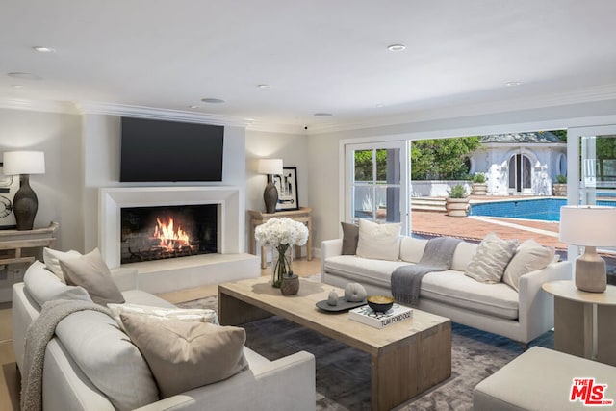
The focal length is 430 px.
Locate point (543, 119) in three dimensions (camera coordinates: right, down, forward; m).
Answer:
(2.52, -0.92, 4.56)

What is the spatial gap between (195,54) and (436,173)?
10738mm

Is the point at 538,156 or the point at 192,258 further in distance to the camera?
the point at 538,156

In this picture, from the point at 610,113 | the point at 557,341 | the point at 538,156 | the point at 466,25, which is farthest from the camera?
the point at 538,156

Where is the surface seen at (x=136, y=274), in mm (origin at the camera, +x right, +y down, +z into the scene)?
(-1536, 619, 3805)

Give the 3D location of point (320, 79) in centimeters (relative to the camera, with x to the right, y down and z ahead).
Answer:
(11, -111, 376)

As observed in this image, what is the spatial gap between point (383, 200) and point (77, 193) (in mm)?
4084

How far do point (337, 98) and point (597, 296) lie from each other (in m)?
3.00

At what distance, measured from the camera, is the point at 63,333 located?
6.12 feet

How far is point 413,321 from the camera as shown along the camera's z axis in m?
2.84

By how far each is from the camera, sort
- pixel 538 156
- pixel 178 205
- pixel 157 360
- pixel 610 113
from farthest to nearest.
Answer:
pixel 538 156
pixel 178 205
pixel 610 113
pixel 157 360

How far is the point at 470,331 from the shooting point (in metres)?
3.81

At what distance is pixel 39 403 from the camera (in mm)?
1954

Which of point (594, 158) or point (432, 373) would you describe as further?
point (594, 158)

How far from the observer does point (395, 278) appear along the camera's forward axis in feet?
13.9

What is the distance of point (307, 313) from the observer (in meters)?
3.03

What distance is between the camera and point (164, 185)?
5.66 m

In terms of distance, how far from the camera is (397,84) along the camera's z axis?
397 centimetres

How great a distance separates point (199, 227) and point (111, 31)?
4.03 m

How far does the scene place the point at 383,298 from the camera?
2936mm

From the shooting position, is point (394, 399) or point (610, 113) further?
point (610, 113)

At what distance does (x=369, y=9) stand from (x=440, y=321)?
199 centimetres

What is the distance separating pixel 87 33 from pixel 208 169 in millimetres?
3377
